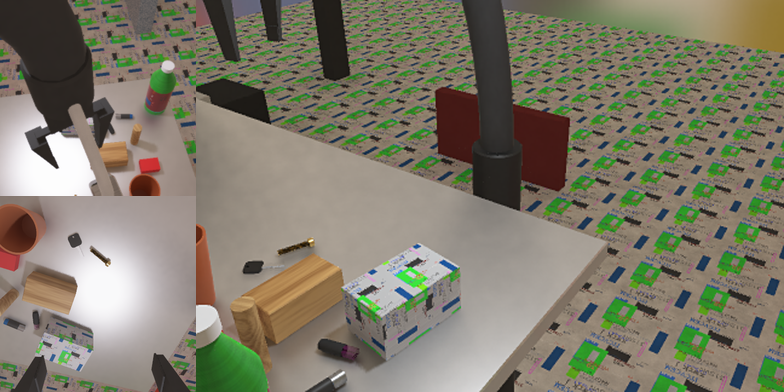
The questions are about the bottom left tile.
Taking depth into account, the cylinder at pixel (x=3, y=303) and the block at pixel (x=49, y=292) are 3.5 in apart.
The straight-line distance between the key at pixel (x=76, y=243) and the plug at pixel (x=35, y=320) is 7.9 in.
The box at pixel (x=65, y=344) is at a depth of 15.2 in.
